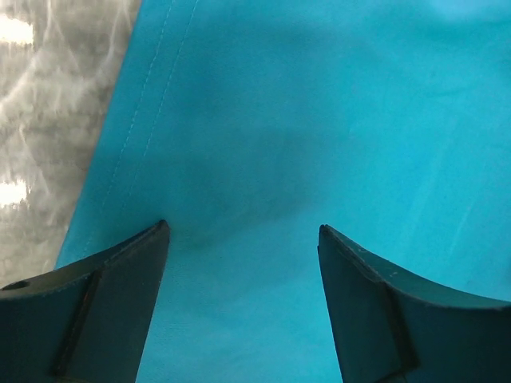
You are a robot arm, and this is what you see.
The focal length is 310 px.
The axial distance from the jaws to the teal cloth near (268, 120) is 4.4 cm.
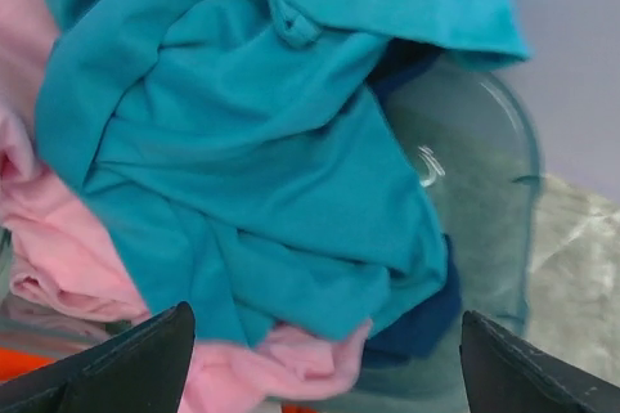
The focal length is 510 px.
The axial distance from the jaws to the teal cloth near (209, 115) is 14.9 cm.
